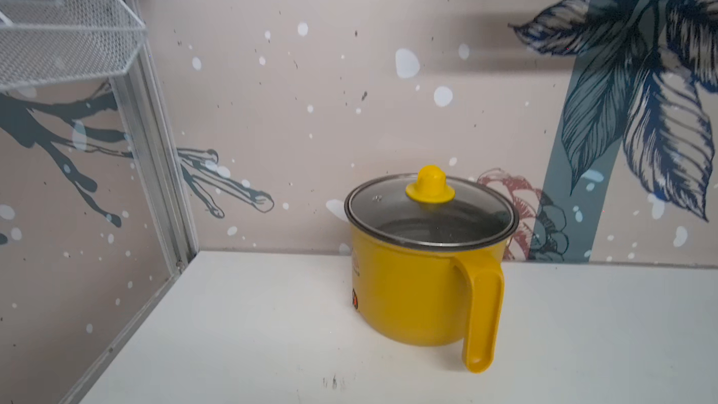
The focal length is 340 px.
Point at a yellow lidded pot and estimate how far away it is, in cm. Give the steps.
Position in the image: (419, 282)
Edge pixels: (407, 343), (439, 170)
Apparent size = sqrt((439 - 407)^2 + (343 - 170)^2) = 176 px
Physical size ≈ 16.6 cm
Distance from the camera = focal length * physical size / apparent size = 340 * 16.6 / 176 = 32.1 cm
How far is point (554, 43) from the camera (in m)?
0.407
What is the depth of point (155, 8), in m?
0.424
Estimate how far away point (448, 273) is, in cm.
29.8
